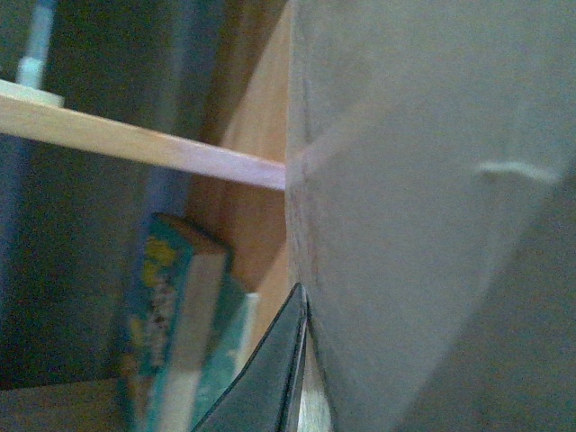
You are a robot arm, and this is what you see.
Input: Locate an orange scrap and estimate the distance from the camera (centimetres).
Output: I can't find the orange scrap in this picture.
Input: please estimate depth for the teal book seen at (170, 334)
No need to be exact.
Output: About 34 cm.
